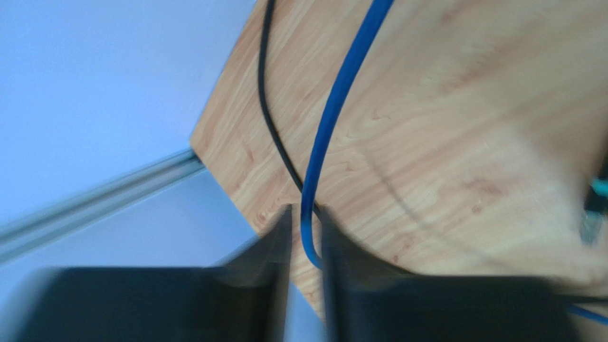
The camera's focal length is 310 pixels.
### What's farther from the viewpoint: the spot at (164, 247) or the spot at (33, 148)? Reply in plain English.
The spot at (164, 247) is further away.

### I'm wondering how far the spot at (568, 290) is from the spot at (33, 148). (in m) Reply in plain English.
It comes to 0.474 meters.

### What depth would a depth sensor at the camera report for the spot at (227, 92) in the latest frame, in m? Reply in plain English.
0.344 meters, roughly.

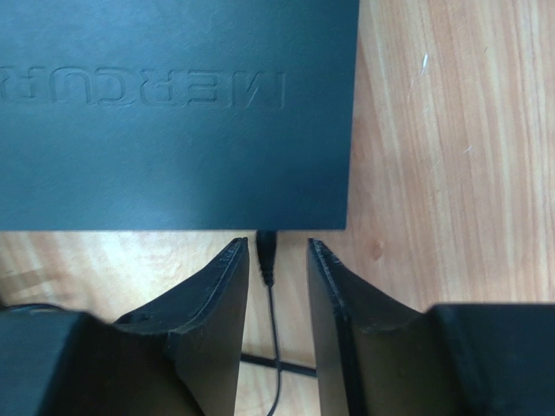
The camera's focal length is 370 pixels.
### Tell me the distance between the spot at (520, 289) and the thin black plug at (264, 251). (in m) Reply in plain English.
Roughly 0.123 meters in a straight line.

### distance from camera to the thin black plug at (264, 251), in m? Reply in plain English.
0.163 meters from the camera.

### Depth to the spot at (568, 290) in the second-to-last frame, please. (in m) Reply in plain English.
Depth: 0.215 meters.

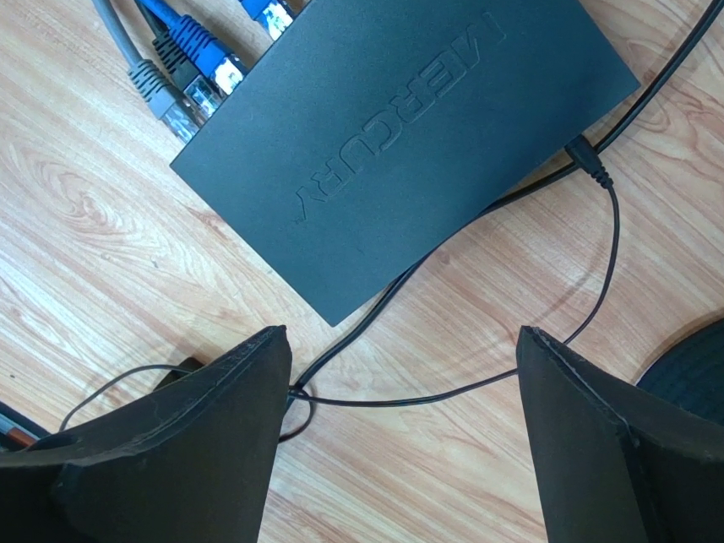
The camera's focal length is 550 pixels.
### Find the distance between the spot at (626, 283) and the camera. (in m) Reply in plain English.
Close to 0.235 meters.

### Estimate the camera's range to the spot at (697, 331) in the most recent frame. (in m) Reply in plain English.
I'd say 0.235 meters.

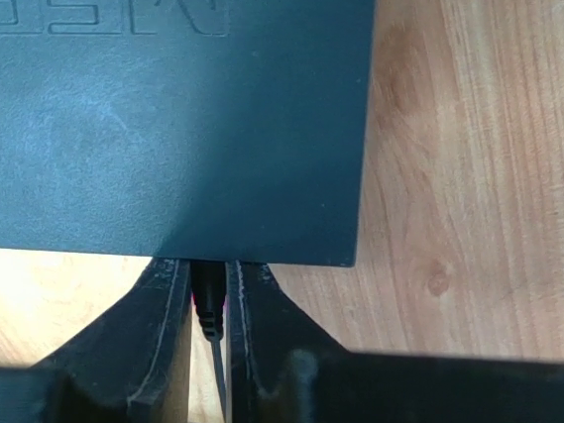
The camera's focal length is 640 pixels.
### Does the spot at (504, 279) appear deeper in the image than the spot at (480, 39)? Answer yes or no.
Yes

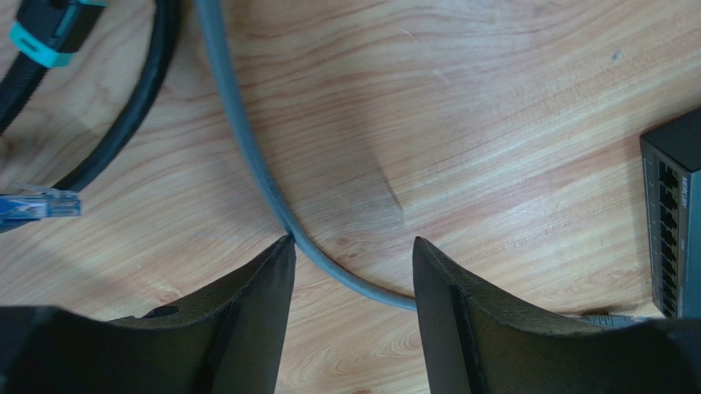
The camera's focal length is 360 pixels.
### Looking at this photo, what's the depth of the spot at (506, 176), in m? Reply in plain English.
The depth is 0.148 meters.

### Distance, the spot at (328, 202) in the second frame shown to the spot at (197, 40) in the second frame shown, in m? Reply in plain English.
Somewhere around 0.070 meters.

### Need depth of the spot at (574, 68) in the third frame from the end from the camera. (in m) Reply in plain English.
I'd say 0.183 meters.

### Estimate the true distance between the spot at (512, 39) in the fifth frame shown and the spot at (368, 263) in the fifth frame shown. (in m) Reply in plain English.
Best guess: 0.113 meters.

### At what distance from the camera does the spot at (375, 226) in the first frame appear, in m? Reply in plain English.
It's about 0.296 meters away.

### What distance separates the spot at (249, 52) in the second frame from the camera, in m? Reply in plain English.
Close to 0.121 meters.

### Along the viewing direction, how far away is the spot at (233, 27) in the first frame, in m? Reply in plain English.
Estimated at 0.300 meters.

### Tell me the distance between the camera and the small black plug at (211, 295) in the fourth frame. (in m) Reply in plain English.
About 0.125 meters from the camera.

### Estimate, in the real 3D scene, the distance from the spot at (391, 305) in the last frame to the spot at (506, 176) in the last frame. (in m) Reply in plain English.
The distance is about 0.097 meters.

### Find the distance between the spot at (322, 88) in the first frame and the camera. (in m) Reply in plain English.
I'd estimate 0.267 meters.

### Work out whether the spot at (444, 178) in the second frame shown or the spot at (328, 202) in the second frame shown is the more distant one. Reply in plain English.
The spot at (444, 178) in the second frame shown, it's more distant.

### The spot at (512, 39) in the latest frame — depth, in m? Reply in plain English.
It's 0.110 meters away.

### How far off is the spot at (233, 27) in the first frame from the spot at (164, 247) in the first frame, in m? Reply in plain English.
My estimate is 0.300 meters.

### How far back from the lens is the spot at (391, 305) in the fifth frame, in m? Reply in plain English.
Around 0.201 meters.

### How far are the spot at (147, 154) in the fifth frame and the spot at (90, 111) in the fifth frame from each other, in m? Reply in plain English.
Somewhere around 0.020 meters.

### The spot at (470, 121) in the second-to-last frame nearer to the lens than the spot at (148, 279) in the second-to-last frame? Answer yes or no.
No

